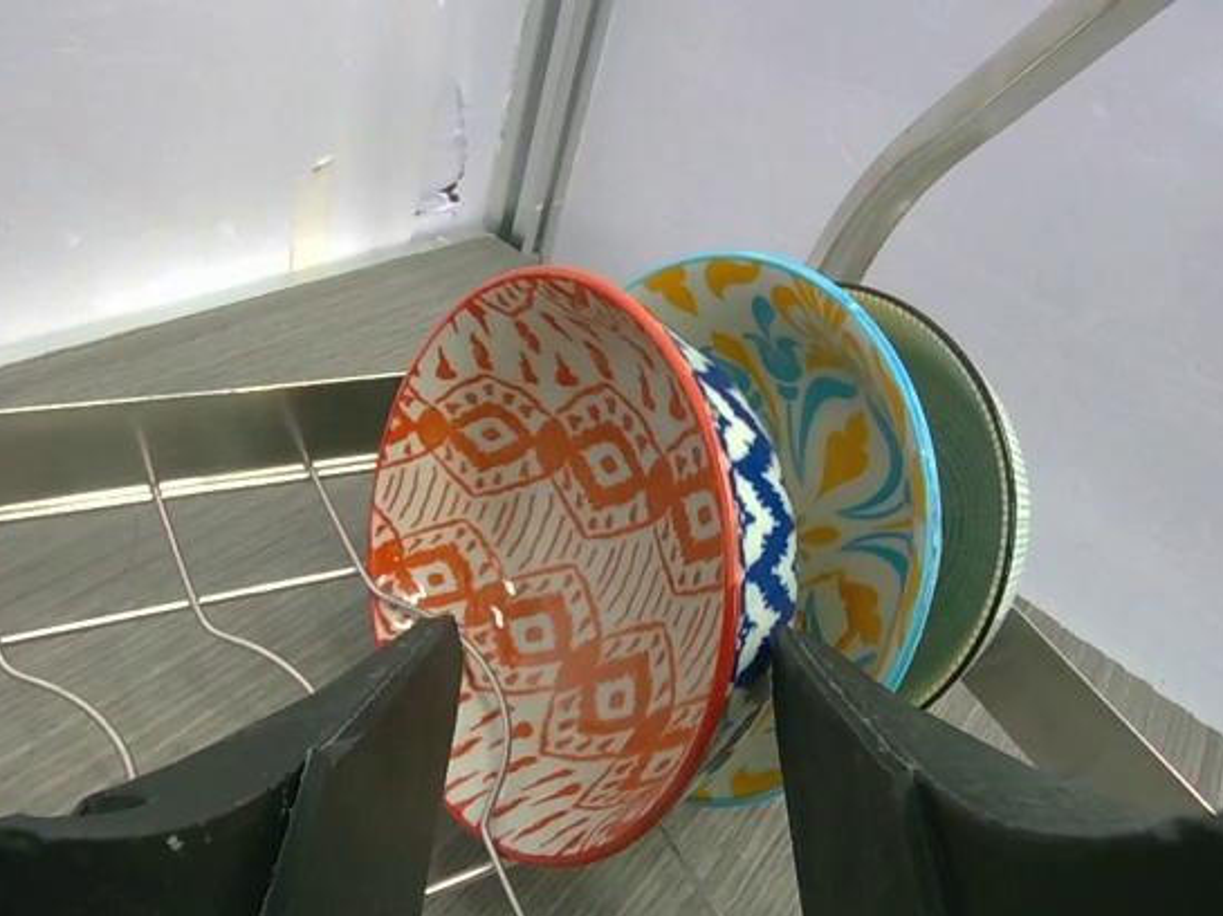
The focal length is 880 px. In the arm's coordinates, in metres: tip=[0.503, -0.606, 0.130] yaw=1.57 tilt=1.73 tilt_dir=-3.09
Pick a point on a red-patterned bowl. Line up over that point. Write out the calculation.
Red-patterned bowl: pixel (553, 510)
Spot straight below the gripper: (541, 813)
Gap right in the image ≈ -0.007 m
Gap up in the image ≈ 0.072 m
Image right, in the arm's axes = (cos(yaw), sin(yaw)) = (cos(1.57), sin(1.57)) = (0.001, 1.000)
Image up, in the arm's axes = (-sin(yaw), cos(yaw)) = (-1.000, 0.001)
Move = gap right × image right + gap up × image up = -0.007 × (0.001, 1.000) + 0.072 × (-1.000, 0.001) = (-0.072, -0.007) m
New position = tip + move = (0.503, -0.606) + (-0.072, -0.007) = (0.431, -0.613) m
Length of the move = √((-0.072)² + (-0.007)²) = 0.072 m
Lined up already (within 0.02 m)? 0.072 ≥ 0.02, so no
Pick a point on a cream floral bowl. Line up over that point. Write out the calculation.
Cream floral bowl: pixel (822, 380)
Spot straight below the gripper: (541, 813)
Gap right in the image ≈ 0.046 m
Gap up in the image ≈ 0.083 m
Image right, in the arm's axes = (cos(yaw), sin(yaw)) = (cos(1.57), sin(1.57)) = (0.001, 1.000)
Image up, in the arm's axes = (-sin(yaw), cos(yaw)) = (-1.000, 0.001)
Move = gap right × image right + gap up × image up = 0.046 × (0.001, 1.000) + 0.083 × (-1.000, 0.001) = (-0.083, 0.046) m
New position = tip + move = (0.503, -0.606) + (-0.083, 0.046) = (0.420, -0.560) m
Length of the move = √((-0.083)² + 0.046²) = 0.095 m
Lined up already (within 0.02 m)? 0.095 ≥ 0.02, so no
